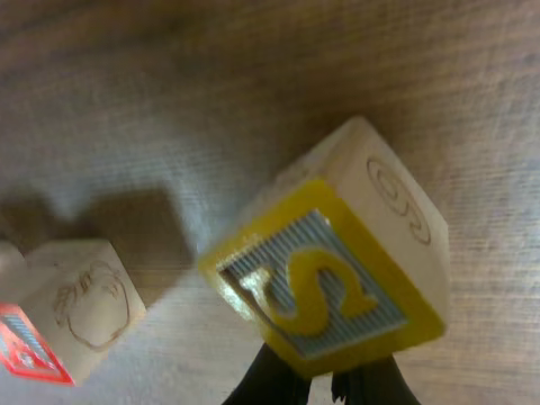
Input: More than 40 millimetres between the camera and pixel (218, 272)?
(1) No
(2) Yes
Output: 2
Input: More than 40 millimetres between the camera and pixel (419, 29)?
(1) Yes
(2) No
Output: 1
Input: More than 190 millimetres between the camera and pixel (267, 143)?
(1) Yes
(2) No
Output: 2
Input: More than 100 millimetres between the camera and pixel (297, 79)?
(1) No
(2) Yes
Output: 1
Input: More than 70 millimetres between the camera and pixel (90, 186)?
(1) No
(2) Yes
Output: 2
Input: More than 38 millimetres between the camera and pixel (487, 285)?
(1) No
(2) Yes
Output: 2
